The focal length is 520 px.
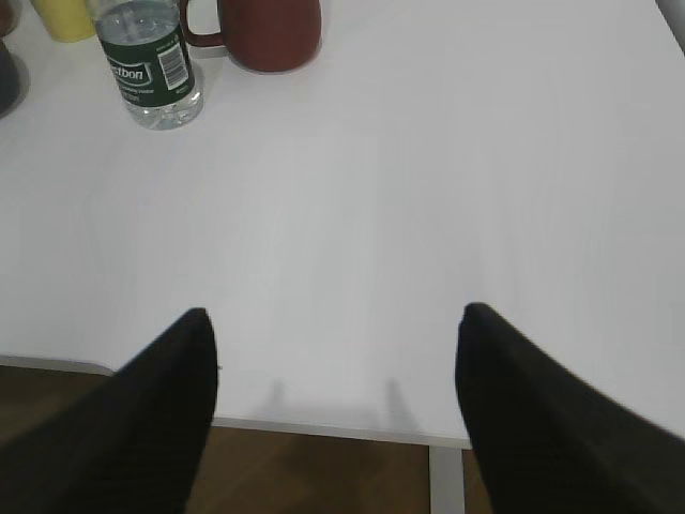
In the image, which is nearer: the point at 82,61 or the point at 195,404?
the point at 195,404

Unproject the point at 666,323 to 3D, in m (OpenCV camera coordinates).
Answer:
(0.167, 0.045, 0.275)

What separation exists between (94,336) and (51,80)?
0.25 metres

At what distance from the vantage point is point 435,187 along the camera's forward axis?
34.1 centimetres

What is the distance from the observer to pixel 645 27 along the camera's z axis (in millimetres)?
436

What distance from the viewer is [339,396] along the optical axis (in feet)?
0.85

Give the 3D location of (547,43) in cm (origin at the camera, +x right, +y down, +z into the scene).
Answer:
(16.4, -15.7, 42.9)

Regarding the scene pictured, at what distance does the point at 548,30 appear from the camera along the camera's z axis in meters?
0.44

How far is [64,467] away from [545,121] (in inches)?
14.67

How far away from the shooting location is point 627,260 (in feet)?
0.98

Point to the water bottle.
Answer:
(143,59)

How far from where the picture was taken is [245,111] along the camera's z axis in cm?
39.6

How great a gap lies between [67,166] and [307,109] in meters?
0.17

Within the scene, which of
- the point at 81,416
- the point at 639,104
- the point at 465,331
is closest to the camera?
the point at 81,416

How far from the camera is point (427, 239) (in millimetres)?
316

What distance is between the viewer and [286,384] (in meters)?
0.27

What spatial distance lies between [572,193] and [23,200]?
1.170 feet

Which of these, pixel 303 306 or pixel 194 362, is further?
pixel 303 306
